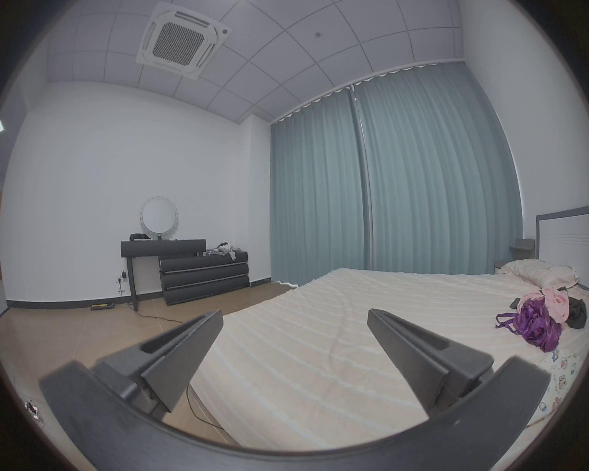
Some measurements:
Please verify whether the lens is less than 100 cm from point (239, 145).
No
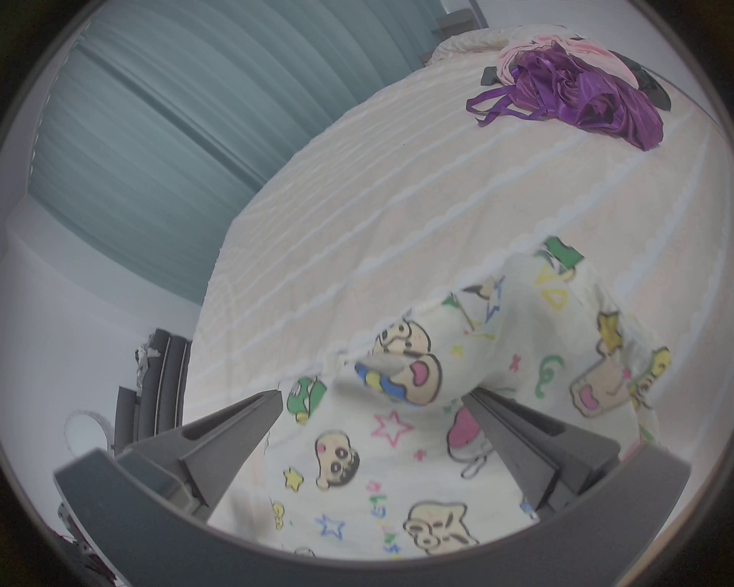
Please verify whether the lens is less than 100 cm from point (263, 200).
Yes
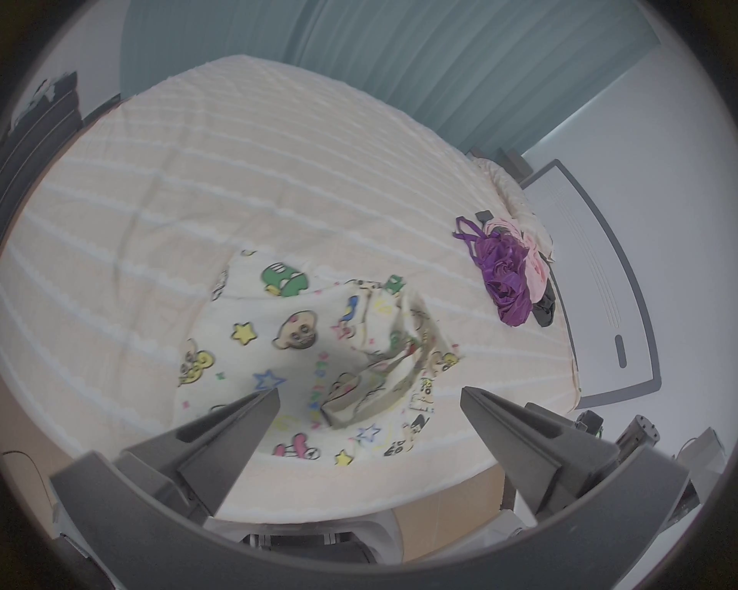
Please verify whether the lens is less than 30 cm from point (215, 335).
Yes
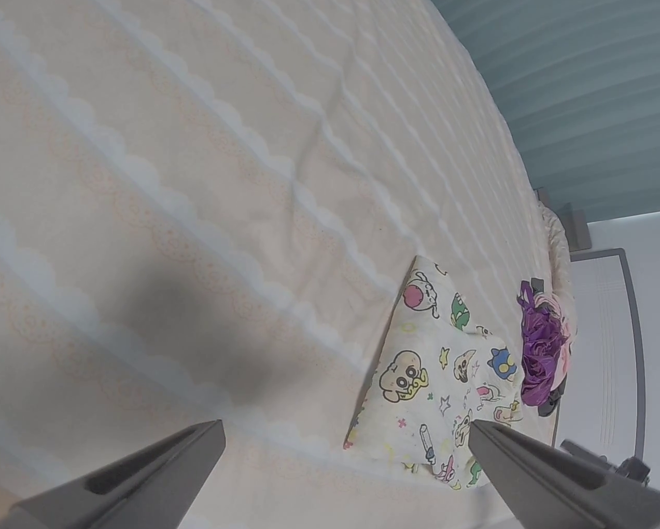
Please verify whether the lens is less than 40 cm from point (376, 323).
Yes
